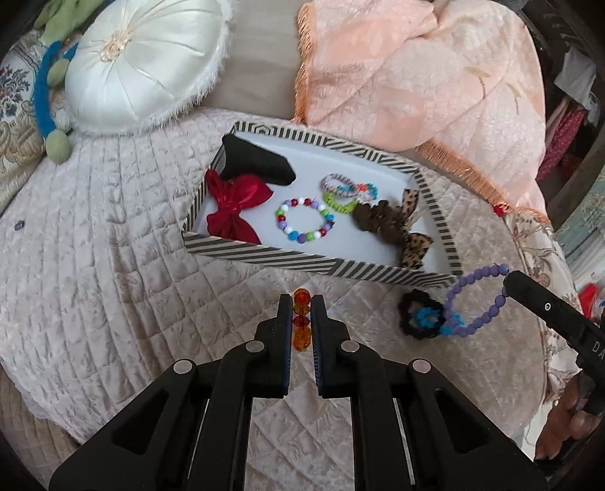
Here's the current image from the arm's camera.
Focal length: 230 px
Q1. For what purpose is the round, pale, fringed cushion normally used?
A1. It is normally used for decoration and for resting against comfortably.

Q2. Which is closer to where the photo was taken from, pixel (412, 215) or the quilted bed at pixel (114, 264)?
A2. The quilted bed at pixel (114, 264).

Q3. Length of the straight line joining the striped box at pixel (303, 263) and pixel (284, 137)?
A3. 9.0in.

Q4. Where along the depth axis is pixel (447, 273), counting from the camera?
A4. 10.7in.

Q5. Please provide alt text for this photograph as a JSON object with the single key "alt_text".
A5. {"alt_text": "Robotic grippers working above a quilted surface, with a shallow tray of hair accessories and beaded bracelets"}

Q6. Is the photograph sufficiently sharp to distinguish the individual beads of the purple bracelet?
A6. Yes, the photograph is sharp enough for the individual purple beads to be distinguished.

